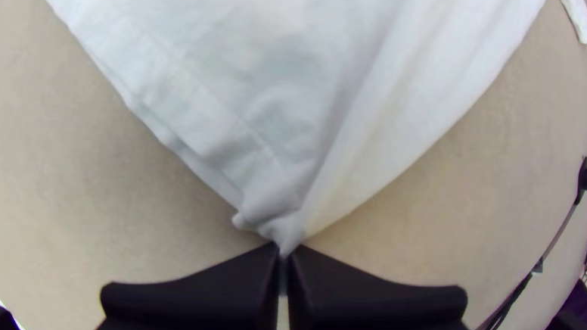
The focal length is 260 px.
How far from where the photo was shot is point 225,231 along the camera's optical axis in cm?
11.2

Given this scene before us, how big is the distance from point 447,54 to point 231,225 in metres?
0.135

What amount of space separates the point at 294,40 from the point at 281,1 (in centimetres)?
1.8

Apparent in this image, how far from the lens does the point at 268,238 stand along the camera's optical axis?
0.114m

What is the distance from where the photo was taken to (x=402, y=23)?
10.0 centimetres

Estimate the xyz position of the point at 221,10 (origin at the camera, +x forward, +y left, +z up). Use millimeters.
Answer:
(91, 29, 64)

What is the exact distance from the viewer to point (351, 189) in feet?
0.382

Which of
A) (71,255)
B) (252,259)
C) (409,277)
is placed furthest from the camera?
(409,277)

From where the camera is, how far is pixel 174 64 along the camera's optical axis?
94 millimetres

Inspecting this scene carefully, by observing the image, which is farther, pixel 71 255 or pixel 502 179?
pixel 502 179

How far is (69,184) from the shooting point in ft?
0.310

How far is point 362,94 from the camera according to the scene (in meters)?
0.107

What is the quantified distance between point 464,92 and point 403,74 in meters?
0.042

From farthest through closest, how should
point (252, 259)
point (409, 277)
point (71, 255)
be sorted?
point (409, 277) → point (71, 255) → point (252, 259)

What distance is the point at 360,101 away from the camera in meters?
0.107

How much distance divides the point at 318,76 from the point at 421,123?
0.182 feet

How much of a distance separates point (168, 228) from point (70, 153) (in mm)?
63

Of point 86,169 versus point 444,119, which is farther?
point 444,119

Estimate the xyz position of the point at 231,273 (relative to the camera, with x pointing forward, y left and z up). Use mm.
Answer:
(61, 16, -28)

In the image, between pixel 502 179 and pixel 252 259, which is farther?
pixel 502 179

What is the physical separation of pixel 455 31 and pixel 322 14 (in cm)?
7.3

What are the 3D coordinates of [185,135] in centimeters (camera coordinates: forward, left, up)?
(9.9, 4.4, 1.2)

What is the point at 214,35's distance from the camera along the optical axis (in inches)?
3.66
